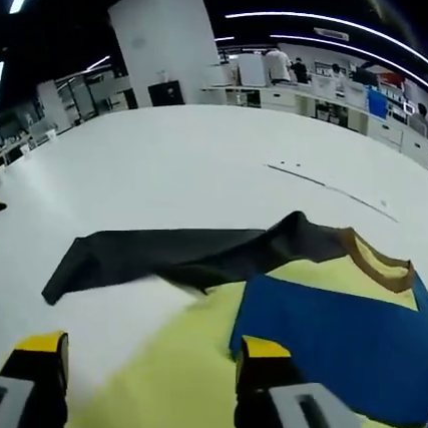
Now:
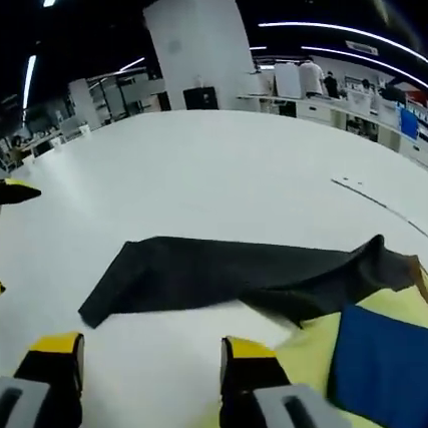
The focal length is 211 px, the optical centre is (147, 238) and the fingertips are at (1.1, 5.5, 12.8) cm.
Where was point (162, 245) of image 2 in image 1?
[104, 237]
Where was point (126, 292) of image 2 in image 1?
[74, 275]
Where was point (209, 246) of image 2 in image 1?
[138, 235]
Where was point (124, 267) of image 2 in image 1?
[74, 257]
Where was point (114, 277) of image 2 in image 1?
[67, 265]
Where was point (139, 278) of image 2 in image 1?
[84, 264]
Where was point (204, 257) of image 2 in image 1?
[134, 244]
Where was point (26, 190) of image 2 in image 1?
out of view
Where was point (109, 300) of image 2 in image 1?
[63, 283]
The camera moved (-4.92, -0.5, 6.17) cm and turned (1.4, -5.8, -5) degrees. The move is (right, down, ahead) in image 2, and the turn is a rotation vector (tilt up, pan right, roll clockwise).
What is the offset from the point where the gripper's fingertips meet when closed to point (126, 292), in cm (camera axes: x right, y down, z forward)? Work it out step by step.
Same point in image 1: (74, 275)
Lens distortion: too large to triangulate
Estimated depth ≈ 19.6 cm
Right of the camera = (x - centre x) · depth / focal length = (126 - 147) · 19.6 / 211 = -2.0 cm
Down from the camera = (y - centre y) · depth / focal length = (292 - 238) · 19.6 / 211 = 5.0 cm
Offset = (right, down, depth) - fingertips = (-2.0, 5.0, 19.6) - (1.1, 5.5, 12.8) = (-3.1, -0.5, 6.8) cm
Would the fingertips close on that exact spot? no
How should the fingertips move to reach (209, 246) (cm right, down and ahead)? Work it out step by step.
Same point in image 1: (138, 235)
Lens distortion: small
With the camera's turn undone = (138, 235) rotated by (-1.4, 5.8, 5) degrees = (159, 240)
Parallax in x = 159 - 209 = -50 px
Pixels from centre = 159 - 147 = 12 px
Depth = (focal length · move right - pixels from centre · move ahead) / parallax = (211 · (-4.92) - 12 · 6.17) / (-50) = (-1038.12 - 74.04) / (-50) = -1112.16 / (-50) = 22.2 cm
Right of the camera ≈ 6.8 cm
Down from the camera ≈ 0.9 cm
Offset = (right, down, depth) - fingertips = (6.8, 0.9, 22.2) - (1.1, 5.5, 12.8) = (5.7, -4.6, 9.4) cm
Would the fingertips close on that exact spot? no
